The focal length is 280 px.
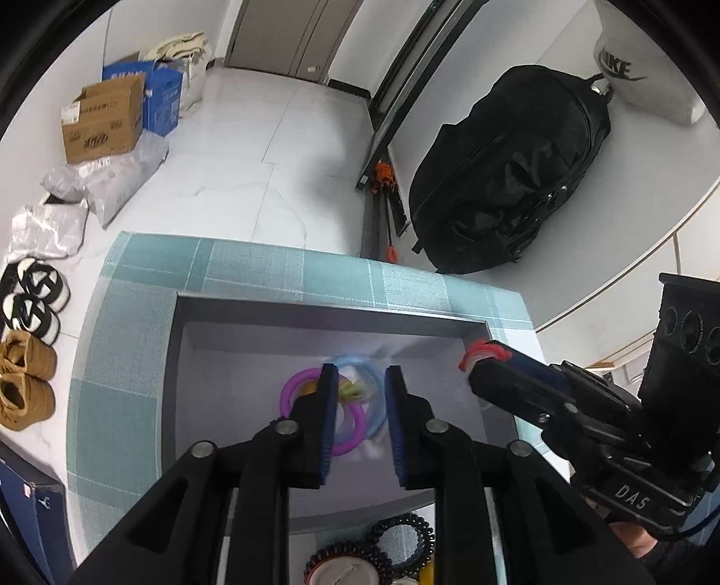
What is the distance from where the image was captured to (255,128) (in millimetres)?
1001

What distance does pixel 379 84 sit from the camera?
1.61 meters

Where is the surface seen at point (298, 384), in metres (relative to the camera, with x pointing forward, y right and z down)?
(0.150, -0.035, 0.044)

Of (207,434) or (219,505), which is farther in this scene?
(207,434)

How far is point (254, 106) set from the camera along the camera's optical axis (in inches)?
43.73

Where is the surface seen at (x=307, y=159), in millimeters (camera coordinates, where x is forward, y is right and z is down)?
(1009, -214, -602)

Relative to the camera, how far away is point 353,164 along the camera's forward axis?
3.660ft

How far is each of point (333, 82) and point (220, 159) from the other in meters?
1.50

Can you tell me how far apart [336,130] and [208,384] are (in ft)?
4.89

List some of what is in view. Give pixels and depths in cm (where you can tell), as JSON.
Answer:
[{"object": "pale blue bangle", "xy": [374, 405]}, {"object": "purple bangle", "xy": [293, 383]}, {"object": "teal checked cloth", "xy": [135, 360], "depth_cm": 12.4}, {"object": "grey box", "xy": [315, 315], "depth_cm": 13.4}]

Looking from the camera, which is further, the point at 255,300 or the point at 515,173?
the point at 515,173

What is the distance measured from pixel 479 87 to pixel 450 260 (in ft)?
2.04

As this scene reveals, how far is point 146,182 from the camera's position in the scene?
642mm

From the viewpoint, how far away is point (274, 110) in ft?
3.80

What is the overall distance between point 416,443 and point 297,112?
163.5cm

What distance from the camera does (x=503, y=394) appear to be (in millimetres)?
101

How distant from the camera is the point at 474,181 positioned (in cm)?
38.4

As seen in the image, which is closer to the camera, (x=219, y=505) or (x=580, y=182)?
(x=219, y=505)
